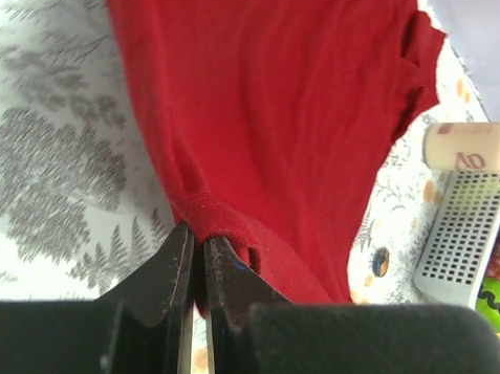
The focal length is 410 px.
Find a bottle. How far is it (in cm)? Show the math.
Position in the image: (494, 148)
Edge pixels: (484, 123), (484, 171)
Size in pixels = 171 - 123 = 48 px
True size ~ 7.1 cm
Distance from the camera = focal length * true size / size in pixels = 410 * 7.1 / 48 = 60.6 cm
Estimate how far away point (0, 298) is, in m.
0.282
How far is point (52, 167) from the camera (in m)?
0.295
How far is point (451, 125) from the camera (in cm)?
63.6
